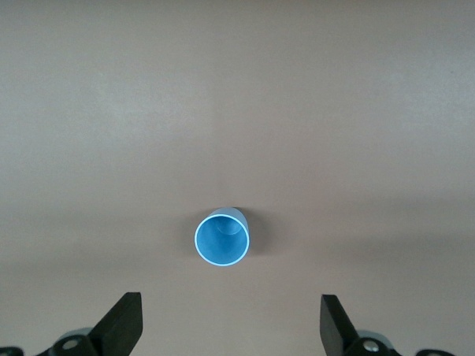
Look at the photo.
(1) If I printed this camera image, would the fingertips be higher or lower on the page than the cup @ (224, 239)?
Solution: In the camera image, the fingertips appear lower than the cup @ (224, 239).
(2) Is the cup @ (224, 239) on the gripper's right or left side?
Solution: Left, as far as I can tell.
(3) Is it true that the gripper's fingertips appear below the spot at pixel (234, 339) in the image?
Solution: Nope.
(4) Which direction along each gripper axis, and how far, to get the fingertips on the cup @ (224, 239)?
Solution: Shift 3.7 centimeters left, 6.6 centimeters down and 35.7 centimeters forward.
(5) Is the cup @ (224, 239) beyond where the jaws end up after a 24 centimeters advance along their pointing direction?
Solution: Yep
